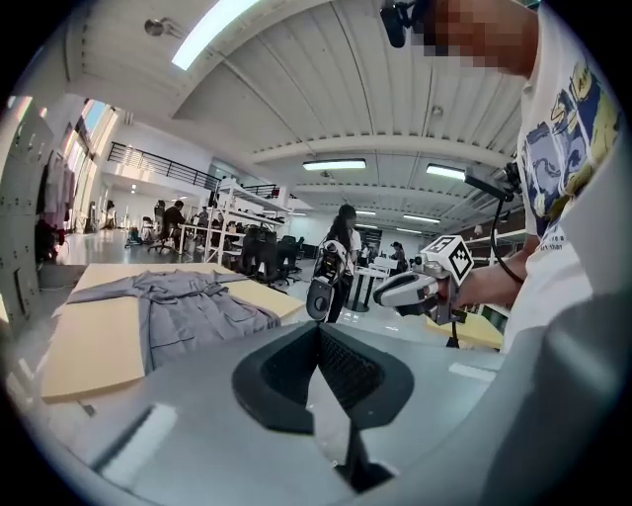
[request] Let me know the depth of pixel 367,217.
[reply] About 4.99 meters.
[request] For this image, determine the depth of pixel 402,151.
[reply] About 2.02 meters.
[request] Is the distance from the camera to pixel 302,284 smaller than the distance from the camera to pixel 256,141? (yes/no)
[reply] No.
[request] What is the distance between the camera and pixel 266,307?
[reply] About 0.65 meters.
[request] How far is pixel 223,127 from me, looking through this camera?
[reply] About 2.04 meters.
